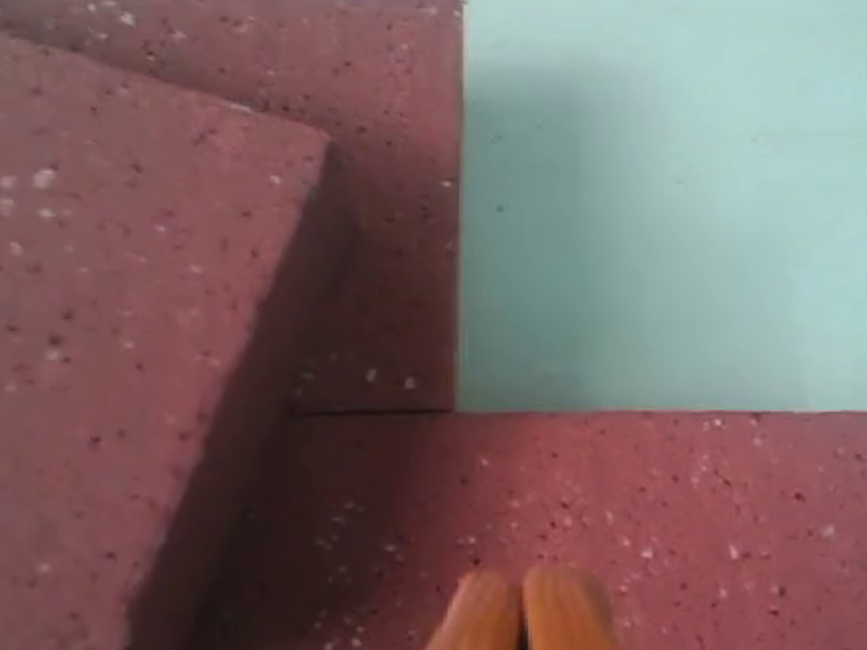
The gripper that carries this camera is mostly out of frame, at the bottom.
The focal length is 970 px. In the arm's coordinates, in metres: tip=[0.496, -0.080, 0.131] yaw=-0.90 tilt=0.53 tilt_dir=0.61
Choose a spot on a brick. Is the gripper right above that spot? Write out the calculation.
Brick: pixel (125, 237)
Where the gripper would land: (496, 593)
Error right in the image ≈ -0.075 m
Error up in the image ≈ 0.070 m
Image right, in the arm's axes = (cos(yaw), sin(yaw)) = (cos(-0.90), sin(-0.90)) = (0.622, -0.783)
Image up, in the arm's axes = (-sin(yaw), cos(yaw)) = (0.783, 0.622)
Move = error right × image right + error up × image up = -0.075 × (0.622, -0.783) + 0.070 × (0.783, 0.622) = (0.008, 0.102) m
New position = tip + move = (0.496, -0.080) + (0.008, 0.102) = (0.504, 0.022) m
Distance to move = √(0.008² + 0.102²) = 0.102 m
Lined up (within 0.02 m)? 0.102 ≥ 0.02, so no
